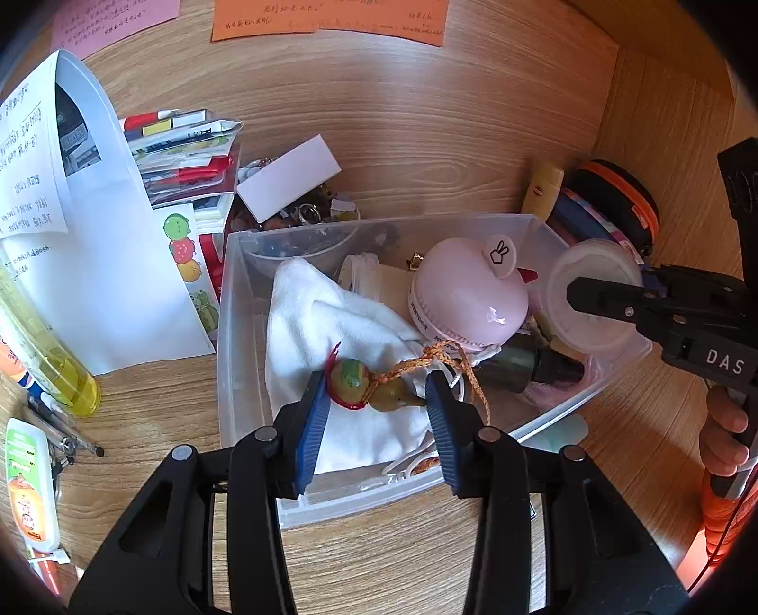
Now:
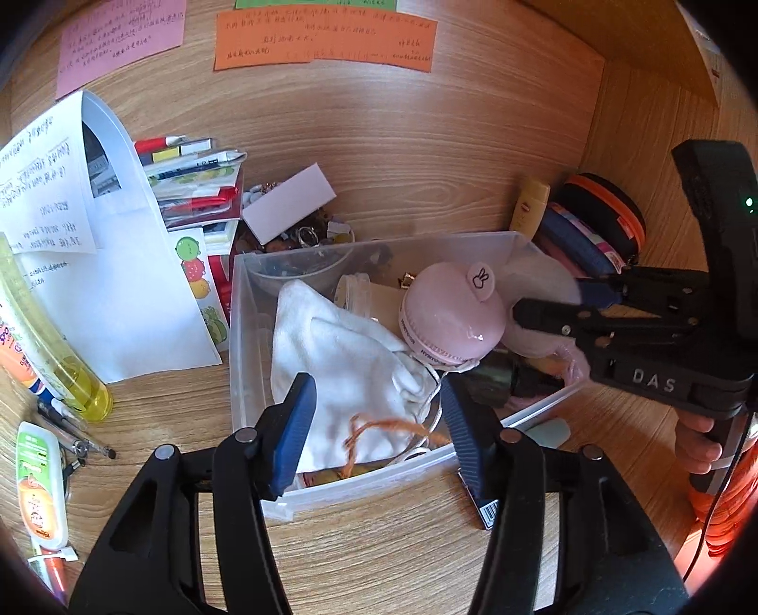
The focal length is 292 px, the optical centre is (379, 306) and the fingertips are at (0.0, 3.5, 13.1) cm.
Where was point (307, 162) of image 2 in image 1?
[309, 135]
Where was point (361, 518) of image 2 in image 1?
[366, 525]
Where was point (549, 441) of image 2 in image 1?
[561, 440]
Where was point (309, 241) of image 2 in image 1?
[311, 219]
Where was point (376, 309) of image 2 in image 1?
[385, 291]
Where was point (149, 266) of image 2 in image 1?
[133, 246]
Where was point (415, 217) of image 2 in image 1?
[424, 198]
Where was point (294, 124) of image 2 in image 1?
[296, 96]
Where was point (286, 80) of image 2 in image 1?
[288, 50]
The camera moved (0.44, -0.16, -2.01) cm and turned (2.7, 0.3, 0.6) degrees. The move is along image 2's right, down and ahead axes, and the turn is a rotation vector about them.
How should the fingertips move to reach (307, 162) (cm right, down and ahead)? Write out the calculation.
In image 1: (309, 135)
Lens distortion: too large to triangulate
Depth ~ 25.7 cm
Right of the camera ~ -7.1 cm
Down from the camera ~ -14.2 cm
From the fingertips = (right, down, depth) - fingertips = (-7.1, -14.2, 25.7) - (0.0, 3.5, 13.1) = (-7.1, -17.7, 12.6) cm
Between the fingers? no
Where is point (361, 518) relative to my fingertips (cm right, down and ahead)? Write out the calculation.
In image 1: (366, 525)
Lens distortion: noticeable, but triangulation still works here
With the camera's turn undone = (366, 525) rotated by (-2.7, -0.3, -0.6) degrees = (366, 547)
Shift in y = 547 - 518 = 29 px
Pixels from centre = 547 - 306 = 241 px
Depth = (focal length * move down - pixels from centre * move ahead) / shift = (292 * (-0.16) - 241 * (-2.01)) / 29 = (-46.72 - (-484.41)) / 29 = 437.69 / 29 = 15.1 cm
Right of the camera ~ -1.1 cm
Down from the camera ~ 13.7 cm
From the fingertips = (right, down, depth) - fingertips = (-1.1, 13.7, 15.1) - (0.0, 3.5, 13.1) = (-1.1, 10.2, 2.0) cm
Between the fingers? no
